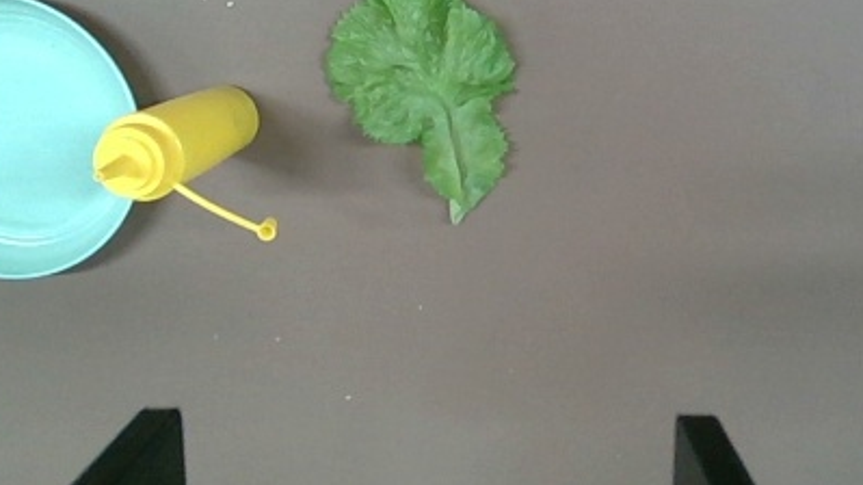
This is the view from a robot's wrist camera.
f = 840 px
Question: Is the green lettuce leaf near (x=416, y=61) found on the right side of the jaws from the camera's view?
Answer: no

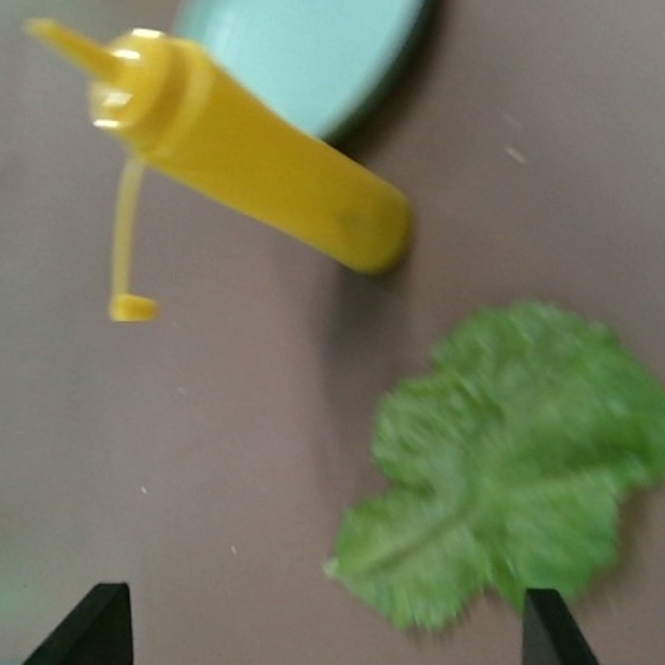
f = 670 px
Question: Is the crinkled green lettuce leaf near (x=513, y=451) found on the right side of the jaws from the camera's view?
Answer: yes

